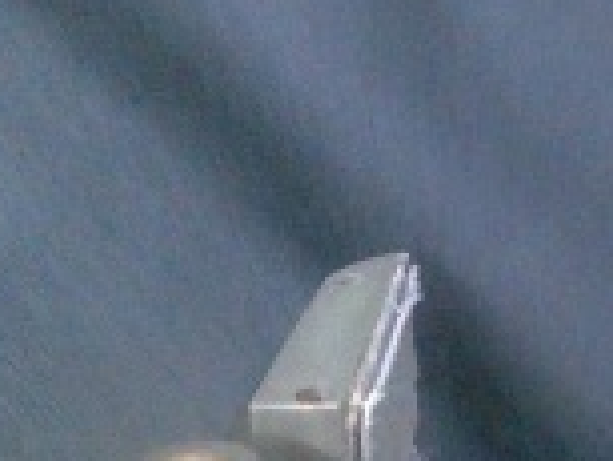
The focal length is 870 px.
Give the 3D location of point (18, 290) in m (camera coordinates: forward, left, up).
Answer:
(0.153, 0.044, -0.010)

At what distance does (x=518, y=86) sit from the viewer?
0.153 m

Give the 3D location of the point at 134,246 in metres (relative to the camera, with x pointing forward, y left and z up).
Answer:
(0.154, 0.027, -0.003)

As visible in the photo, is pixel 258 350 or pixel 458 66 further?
pixel 458 66

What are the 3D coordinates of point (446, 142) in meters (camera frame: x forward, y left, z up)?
(0.151, -0.025, 0.015)

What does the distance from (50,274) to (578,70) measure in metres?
0.096

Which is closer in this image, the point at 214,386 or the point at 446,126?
the point at 214,386

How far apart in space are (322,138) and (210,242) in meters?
0.026

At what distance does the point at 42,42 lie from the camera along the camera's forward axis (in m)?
0.176

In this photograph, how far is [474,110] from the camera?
0.153 metres

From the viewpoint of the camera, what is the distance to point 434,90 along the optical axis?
0.157 meters

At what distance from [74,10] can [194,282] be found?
0.061 meters

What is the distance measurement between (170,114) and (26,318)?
0.139 feet

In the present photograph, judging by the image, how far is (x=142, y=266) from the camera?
15.2 centimetres

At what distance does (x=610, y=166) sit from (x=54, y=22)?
0.106 m

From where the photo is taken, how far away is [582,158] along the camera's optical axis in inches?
5.68

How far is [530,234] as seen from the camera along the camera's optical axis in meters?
0.140

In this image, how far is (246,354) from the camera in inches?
5.20

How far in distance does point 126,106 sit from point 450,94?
0.058m

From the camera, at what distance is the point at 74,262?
0.154 m
